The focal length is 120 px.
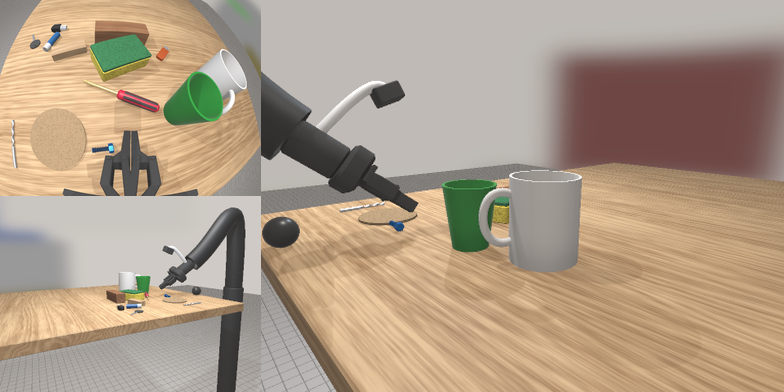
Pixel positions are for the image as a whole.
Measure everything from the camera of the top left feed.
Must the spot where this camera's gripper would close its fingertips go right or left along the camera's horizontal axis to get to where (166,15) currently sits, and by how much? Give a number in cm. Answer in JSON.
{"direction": "right", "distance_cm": 12.5}

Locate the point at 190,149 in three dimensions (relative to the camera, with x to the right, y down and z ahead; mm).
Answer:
(110, 93, 193)

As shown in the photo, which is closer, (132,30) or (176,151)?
(176,151)

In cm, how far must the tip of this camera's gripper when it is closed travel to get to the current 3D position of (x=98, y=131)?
5.6

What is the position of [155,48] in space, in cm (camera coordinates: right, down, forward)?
(5.7, -11.5, 26.3)

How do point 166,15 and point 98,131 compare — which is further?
point 166,15

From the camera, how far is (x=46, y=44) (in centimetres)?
18.9

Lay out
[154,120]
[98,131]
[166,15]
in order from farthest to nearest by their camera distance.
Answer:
[166,15] → [154,120] → [98,131]

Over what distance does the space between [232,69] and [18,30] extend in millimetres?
2083

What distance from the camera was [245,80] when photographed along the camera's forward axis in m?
0.162

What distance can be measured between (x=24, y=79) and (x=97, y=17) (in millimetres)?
231

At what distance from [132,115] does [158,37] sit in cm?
21.4

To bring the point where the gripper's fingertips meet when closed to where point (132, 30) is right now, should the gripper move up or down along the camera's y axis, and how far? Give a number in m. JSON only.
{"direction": "up", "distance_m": 0.180}

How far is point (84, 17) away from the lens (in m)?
0.259

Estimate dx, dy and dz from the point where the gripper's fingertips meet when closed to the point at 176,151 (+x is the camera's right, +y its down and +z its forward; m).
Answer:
(0.079, 0.046, 0.043)

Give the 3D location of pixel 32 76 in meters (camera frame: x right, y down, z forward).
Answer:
(-0.183, -0.041, 0.174)

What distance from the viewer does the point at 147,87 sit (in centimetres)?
21.8

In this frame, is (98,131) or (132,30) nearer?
(98,131)

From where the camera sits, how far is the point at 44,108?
0.530ft

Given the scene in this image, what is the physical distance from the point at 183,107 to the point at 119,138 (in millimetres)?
101

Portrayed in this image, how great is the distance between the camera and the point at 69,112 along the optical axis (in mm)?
167

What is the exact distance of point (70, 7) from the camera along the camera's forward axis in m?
0.268

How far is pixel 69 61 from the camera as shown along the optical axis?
0.663 ft

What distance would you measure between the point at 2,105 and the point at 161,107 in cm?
30.3

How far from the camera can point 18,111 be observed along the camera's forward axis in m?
0.146

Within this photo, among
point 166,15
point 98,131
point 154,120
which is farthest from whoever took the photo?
point 166,15

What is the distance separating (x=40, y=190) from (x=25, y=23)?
0.405 meters
